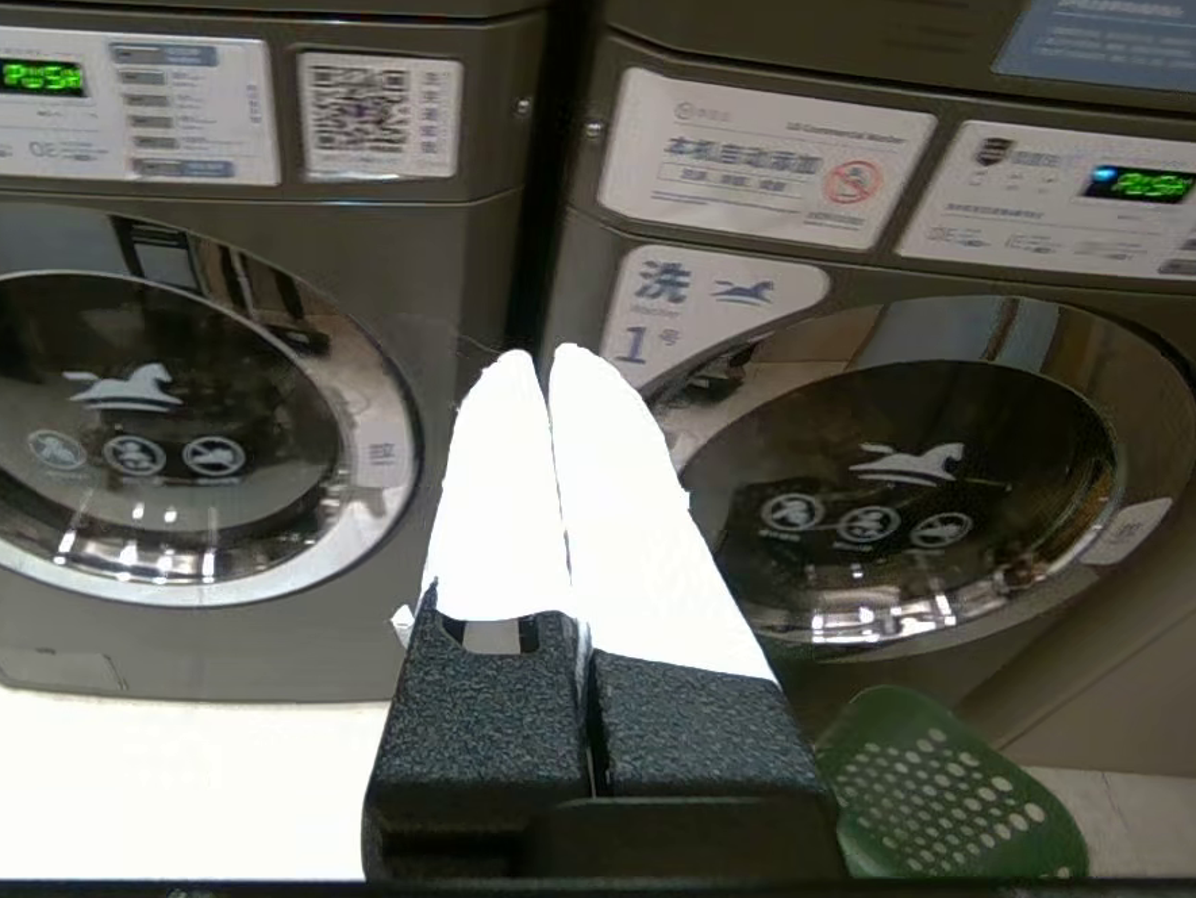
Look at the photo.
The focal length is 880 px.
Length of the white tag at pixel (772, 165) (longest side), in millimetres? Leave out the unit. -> 193
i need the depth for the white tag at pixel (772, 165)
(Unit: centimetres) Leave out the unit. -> 56.8
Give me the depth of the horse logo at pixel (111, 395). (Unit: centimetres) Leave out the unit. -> 77.9
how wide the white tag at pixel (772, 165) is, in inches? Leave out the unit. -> 3.9
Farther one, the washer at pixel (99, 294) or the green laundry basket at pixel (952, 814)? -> green laundry basket
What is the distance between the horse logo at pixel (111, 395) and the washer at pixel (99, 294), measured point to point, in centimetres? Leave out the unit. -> 11.9
